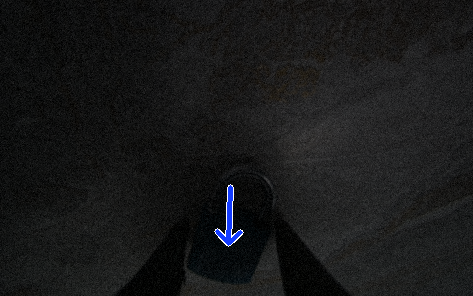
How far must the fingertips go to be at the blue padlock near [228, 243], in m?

0.013

